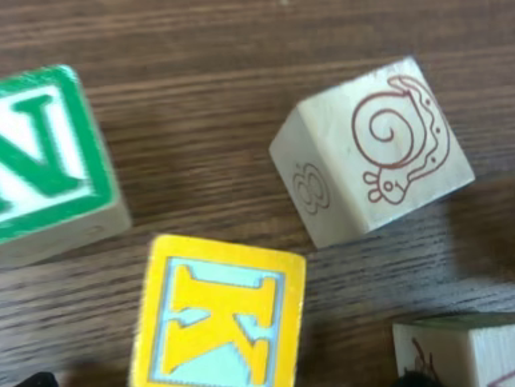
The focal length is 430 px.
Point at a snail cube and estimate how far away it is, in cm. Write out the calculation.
Location: (372, 147)
Edges: (288, 192), (442, 113)
Span in the image = √((442 − 288)² + (192 − 113)²) = 173 px
Real span ≈ 3.9 cm
Depth = focal length × real span / span in the image = 430 × 3.9 / 173 = 9.7 cm
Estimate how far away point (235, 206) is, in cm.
11.5
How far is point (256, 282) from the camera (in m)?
0.082
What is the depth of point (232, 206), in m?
0.115
